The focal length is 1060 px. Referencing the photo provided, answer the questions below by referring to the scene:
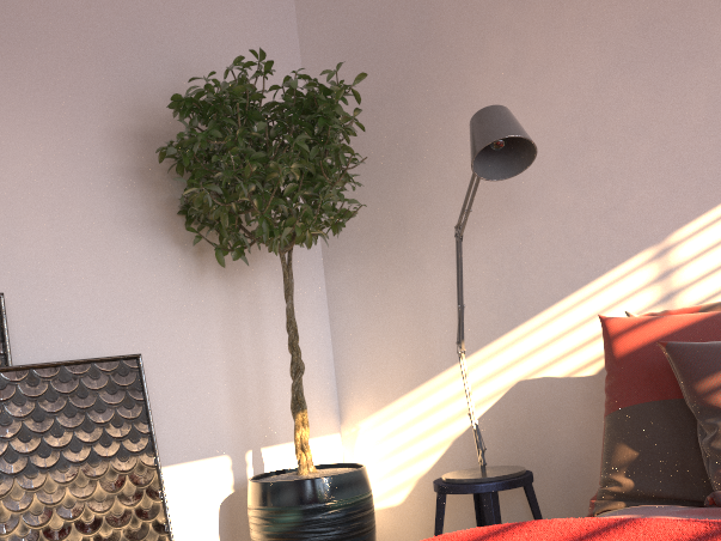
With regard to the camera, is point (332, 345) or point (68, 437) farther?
point (332, 345)

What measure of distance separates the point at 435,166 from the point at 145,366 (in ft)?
4.25

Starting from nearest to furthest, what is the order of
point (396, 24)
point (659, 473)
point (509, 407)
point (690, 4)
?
point (659, 473), point (690, 4), point (509, 407), point (396, 24)

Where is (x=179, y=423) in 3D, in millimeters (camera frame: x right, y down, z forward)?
(-644, 544, 3759)

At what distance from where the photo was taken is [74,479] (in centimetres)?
319

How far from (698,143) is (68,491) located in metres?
2.20

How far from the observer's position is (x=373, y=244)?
420cm

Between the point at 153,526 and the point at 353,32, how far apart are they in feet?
6.81

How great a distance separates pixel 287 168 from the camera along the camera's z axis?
341 centimetres

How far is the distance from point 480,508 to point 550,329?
668 millimetres

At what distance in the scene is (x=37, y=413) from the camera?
3163 millimetres

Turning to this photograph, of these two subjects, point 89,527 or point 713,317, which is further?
point 89,527

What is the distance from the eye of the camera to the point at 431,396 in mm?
4022

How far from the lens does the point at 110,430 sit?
333 centimetres

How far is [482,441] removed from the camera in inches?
139

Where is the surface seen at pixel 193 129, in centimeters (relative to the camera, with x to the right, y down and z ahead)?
(-59, -50, 376)

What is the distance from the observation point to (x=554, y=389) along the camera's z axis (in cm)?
365

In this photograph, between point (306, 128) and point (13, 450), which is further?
point (306, 128)

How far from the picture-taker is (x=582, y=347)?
3571mm

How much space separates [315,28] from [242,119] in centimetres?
95

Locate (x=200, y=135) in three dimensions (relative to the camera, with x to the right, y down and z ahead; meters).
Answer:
(-0.52, -0.43, 3.43)

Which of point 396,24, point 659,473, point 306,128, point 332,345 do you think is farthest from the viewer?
point 332,345

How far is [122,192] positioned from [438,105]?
120cm
